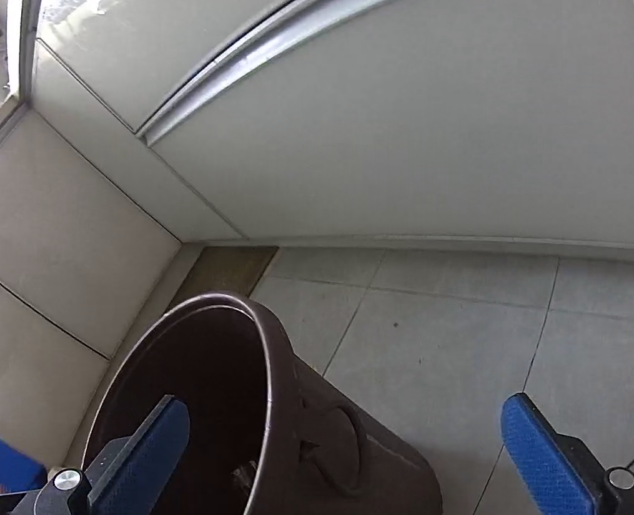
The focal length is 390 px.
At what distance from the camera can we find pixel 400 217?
19.03 inches

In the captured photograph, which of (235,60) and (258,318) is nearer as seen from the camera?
(258,318)

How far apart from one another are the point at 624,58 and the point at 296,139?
359 millimetres

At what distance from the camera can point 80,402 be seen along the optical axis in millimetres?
886

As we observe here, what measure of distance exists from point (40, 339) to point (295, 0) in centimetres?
99.3

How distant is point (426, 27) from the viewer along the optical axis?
0.809 feet

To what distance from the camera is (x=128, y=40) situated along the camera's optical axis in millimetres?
411

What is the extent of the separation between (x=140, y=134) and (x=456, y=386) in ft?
2.145

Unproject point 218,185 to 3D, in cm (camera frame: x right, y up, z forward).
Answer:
(-17.6, 12.9, 66.5)

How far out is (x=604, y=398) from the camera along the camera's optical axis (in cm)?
29.4

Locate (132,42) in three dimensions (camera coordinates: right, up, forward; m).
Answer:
(-0.248, 0.289, 0.413)

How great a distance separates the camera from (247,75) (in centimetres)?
38.8

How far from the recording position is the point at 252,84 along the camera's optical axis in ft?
1.310

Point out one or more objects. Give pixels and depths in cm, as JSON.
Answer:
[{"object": "bin", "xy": [365, 484], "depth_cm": 21.1}]

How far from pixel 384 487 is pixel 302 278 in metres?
0.541

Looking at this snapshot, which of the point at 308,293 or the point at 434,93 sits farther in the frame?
the point at 308,293

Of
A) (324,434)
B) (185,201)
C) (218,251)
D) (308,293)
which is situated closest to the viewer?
(324,434)

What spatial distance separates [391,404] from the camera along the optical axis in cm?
46.6
